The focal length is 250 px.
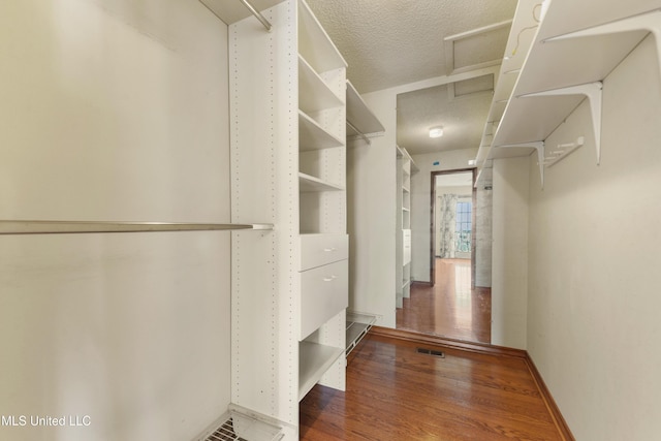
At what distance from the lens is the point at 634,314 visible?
0.82 m

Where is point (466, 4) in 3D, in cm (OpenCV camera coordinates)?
(83, -131, 155)

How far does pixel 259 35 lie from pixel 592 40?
49.1 inches

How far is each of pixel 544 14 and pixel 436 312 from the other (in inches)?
100

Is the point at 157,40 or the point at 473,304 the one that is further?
the point at 473,304

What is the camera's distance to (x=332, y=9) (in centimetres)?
162

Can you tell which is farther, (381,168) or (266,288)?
(381,168)

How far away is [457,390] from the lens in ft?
5.39

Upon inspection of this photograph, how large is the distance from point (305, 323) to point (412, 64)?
219 centimetres

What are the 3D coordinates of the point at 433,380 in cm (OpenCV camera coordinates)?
(71, 110, 175)

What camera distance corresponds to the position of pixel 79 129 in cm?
77

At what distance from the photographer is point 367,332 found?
238cm

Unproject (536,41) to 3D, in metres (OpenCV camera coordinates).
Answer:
(0.62, -0.54, 0.77)

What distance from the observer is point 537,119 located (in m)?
1.35

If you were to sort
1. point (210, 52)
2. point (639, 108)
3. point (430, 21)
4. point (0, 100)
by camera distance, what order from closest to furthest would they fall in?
point (0, 100) → point (639, 108) → point (210, 52) → point (430, 21)

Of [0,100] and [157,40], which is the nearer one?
[0,100]

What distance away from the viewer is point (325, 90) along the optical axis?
1.40 m

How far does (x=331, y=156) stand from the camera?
1.65m

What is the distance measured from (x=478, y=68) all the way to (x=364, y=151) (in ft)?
3.86

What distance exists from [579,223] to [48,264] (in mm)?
2017

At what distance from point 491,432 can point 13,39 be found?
2367mm

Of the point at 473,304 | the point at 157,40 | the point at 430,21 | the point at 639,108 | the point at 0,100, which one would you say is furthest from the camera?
the point at 473,304

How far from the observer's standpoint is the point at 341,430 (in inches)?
52.4
